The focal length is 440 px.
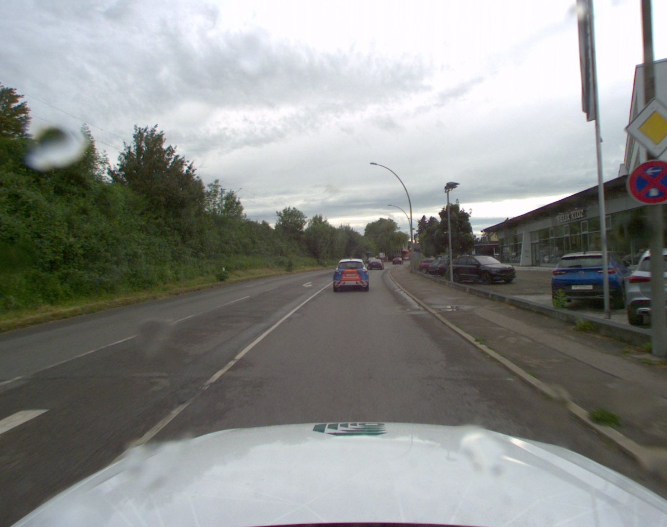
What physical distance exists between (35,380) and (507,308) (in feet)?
32.5

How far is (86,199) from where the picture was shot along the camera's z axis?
2016 centimetres

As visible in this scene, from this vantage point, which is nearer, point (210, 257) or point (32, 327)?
point (32, 327)

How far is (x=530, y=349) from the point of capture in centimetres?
663

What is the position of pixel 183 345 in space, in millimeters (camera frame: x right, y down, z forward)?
(-2654, 1429, 7905)

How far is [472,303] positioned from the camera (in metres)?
13.1

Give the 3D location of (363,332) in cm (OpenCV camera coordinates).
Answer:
(62, 138, 892)

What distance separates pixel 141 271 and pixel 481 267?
58.0ft

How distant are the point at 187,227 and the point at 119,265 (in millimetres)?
10928

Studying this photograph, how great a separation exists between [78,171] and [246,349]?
17.5 metres

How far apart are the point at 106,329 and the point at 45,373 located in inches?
167

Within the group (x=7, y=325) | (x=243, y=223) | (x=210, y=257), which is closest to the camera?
(x=7, y=325)

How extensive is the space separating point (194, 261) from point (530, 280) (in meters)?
20.5

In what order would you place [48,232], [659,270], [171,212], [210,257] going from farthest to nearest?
[210,257], [171,212], [48,232], [659,270]

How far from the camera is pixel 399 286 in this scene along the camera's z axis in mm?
22689

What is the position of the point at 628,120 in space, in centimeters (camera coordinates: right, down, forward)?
(399, -190, 579)

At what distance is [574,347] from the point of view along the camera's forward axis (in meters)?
6.60

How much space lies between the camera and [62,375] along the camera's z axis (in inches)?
238

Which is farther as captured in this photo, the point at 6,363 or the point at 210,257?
the point at 210,257

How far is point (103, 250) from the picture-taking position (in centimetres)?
1891

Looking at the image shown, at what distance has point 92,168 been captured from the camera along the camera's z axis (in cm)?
2219

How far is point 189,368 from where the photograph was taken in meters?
6.16

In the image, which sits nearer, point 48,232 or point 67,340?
point 67,340
